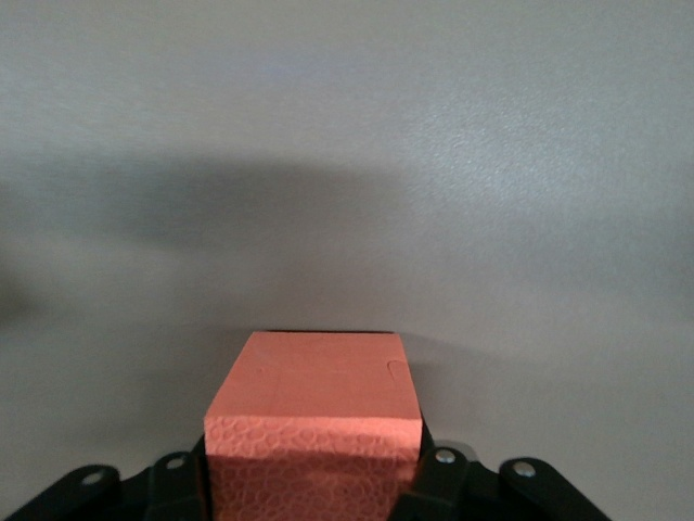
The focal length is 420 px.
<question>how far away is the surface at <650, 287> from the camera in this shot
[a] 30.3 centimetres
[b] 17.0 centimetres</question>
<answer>[b]</answer>
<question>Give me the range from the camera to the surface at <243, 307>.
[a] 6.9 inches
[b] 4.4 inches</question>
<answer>[a]</answer>
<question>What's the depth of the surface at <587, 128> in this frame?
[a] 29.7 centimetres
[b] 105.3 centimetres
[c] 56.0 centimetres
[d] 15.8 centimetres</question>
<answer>[d]</answer>
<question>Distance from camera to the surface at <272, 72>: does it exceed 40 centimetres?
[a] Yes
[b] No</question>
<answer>[b]</answer>
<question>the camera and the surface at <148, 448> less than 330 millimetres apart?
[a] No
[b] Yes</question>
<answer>[b]</answer>
